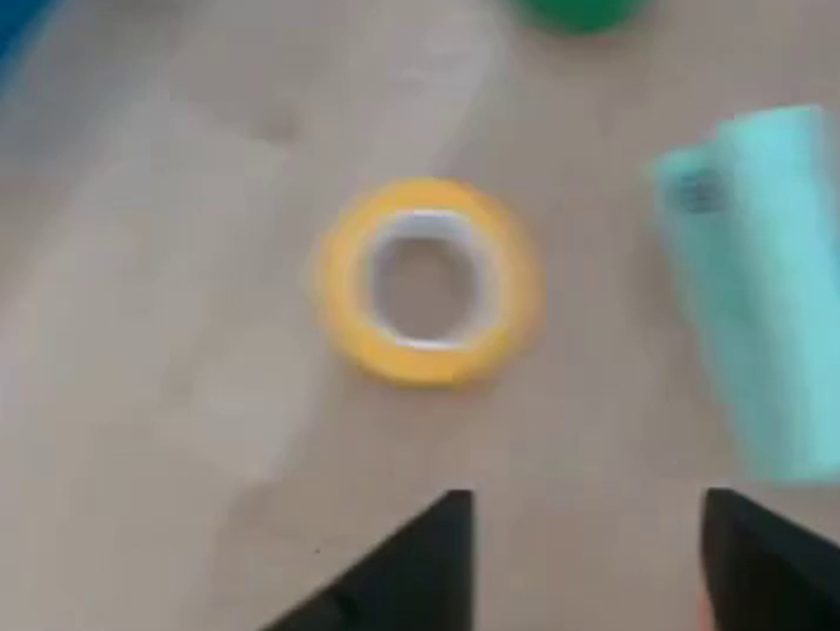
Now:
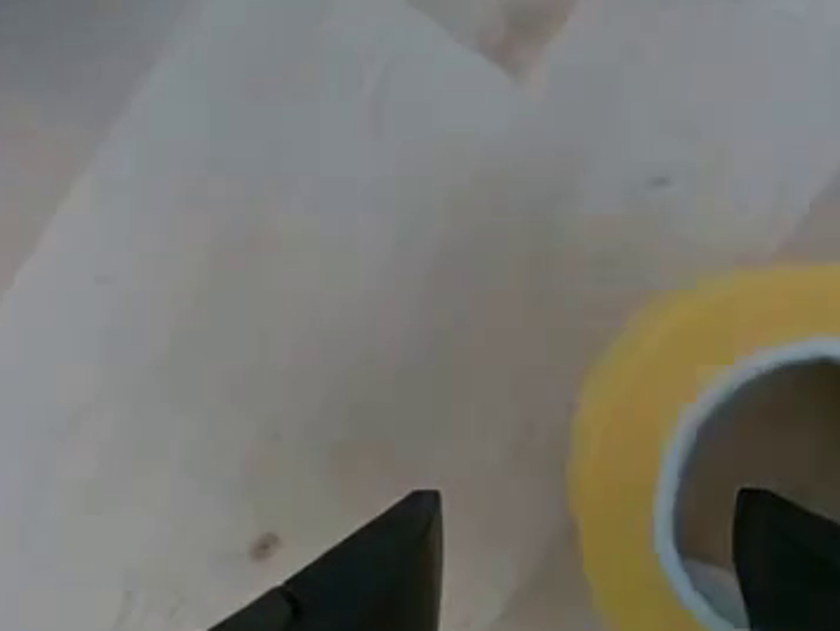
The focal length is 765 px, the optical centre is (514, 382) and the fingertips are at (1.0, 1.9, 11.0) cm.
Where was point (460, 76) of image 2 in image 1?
[259, 158]
